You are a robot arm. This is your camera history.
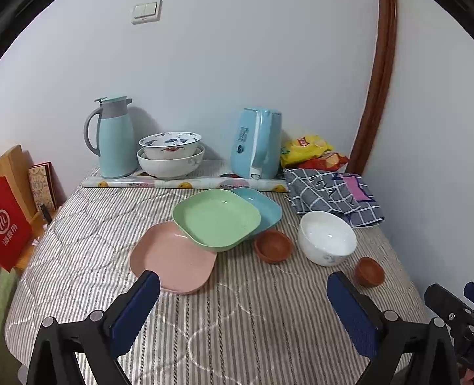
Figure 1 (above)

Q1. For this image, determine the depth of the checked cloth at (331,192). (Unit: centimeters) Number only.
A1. 49.8

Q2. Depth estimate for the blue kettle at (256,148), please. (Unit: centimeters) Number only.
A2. 46.7

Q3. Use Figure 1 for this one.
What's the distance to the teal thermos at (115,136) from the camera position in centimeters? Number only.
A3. 47.5

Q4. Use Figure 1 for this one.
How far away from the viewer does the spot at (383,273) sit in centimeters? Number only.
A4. 30.0

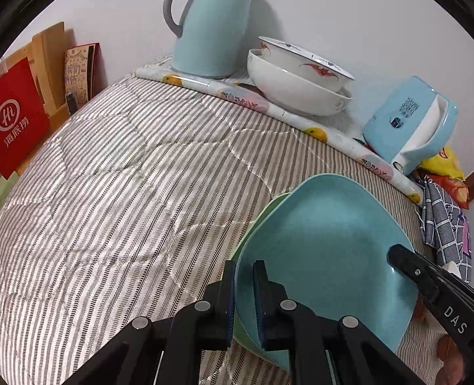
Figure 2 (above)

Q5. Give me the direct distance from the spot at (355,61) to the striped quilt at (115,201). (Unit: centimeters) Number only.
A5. 49.5

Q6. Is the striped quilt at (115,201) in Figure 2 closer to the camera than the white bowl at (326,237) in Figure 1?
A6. Yes

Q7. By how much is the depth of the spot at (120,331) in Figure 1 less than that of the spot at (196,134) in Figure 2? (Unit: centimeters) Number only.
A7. 18.2

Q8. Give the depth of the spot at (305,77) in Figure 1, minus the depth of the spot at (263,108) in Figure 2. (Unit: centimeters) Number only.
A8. 28.0

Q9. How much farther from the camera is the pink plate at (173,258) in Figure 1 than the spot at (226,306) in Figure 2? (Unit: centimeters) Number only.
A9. 25.2

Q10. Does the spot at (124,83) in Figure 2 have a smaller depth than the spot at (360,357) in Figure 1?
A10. No

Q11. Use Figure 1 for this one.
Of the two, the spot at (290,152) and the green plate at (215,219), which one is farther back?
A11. spot at (290,152)

